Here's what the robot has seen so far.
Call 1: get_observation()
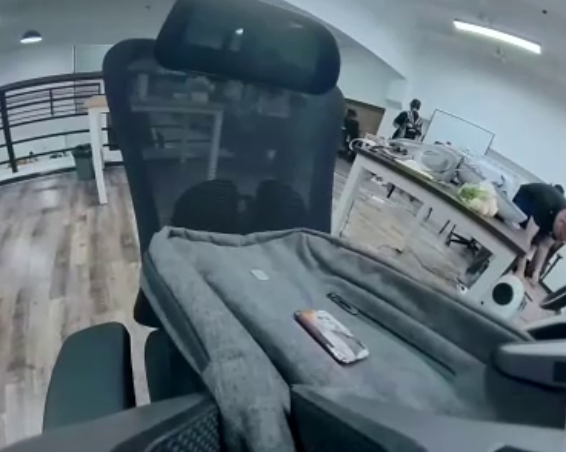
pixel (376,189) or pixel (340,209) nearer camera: pixel (340,209)
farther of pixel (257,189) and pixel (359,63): pixel (359,63)
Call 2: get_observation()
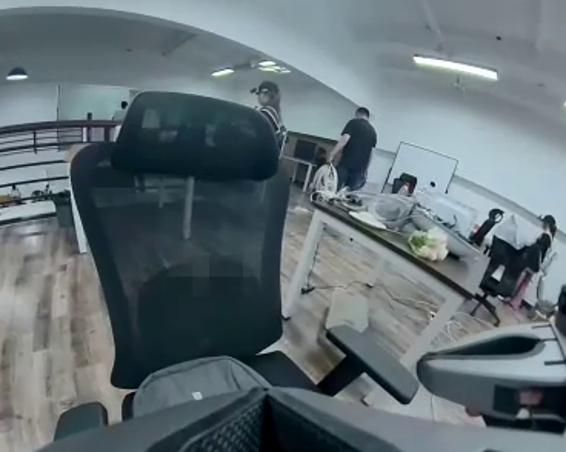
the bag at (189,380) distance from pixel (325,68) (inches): 180.7
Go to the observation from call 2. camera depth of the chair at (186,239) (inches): 19.7
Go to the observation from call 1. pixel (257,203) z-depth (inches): 19.1
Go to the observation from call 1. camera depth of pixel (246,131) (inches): 17.8
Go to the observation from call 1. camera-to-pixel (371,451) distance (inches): 1.9
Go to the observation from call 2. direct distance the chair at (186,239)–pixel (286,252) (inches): 76.1
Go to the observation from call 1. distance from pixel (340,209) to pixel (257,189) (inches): 32.6
